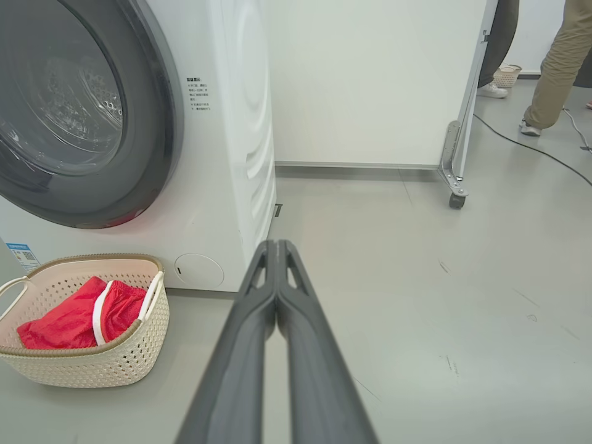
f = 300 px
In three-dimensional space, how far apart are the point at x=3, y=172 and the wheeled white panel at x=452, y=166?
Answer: 45.7 in
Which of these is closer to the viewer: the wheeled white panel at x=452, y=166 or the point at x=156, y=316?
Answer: The point at x=156, y=316
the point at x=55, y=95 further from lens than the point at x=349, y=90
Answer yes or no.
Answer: No
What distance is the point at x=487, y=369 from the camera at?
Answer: 20.3 in
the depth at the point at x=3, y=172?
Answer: 18.9 in
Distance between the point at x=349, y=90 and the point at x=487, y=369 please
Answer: 30.9 in
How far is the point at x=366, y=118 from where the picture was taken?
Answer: 39.1 in
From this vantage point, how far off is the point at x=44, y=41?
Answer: 16.2 in
